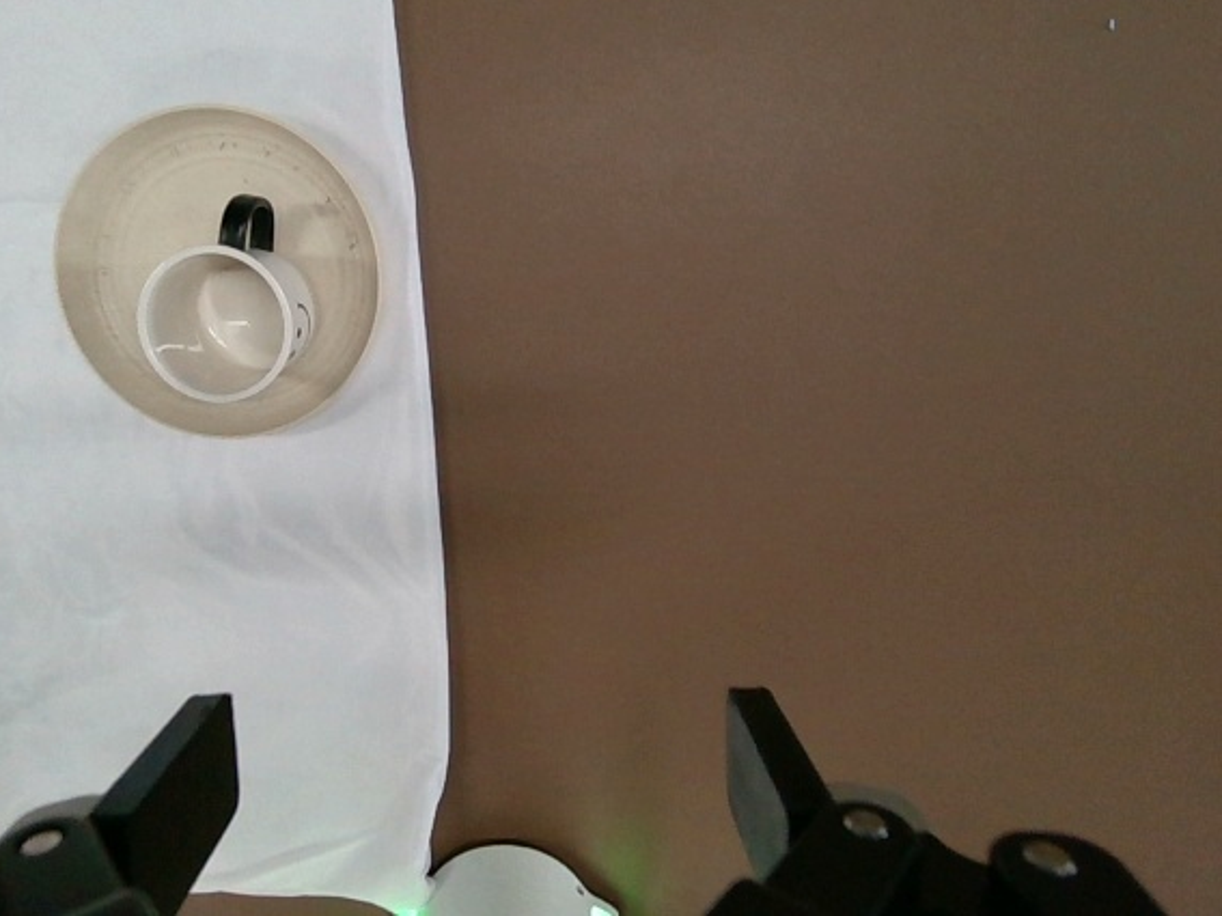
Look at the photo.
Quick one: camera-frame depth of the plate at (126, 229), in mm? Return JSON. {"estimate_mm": 581}
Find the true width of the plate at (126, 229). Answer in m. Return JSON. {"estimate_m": 0.226}
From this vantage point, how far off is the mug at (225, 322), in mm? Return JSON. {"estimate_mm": 593}
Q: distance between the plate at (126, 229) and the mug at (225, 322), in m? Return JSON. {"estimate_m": 0.093}
